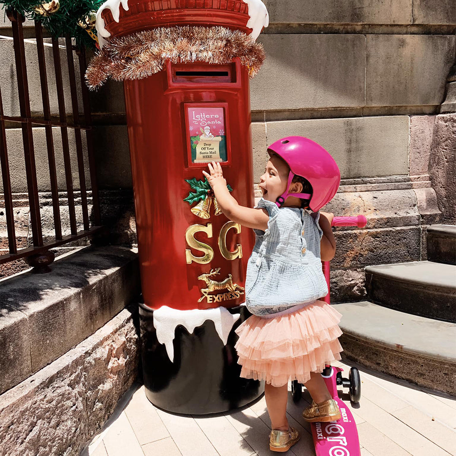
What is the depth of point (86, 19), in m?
2.69
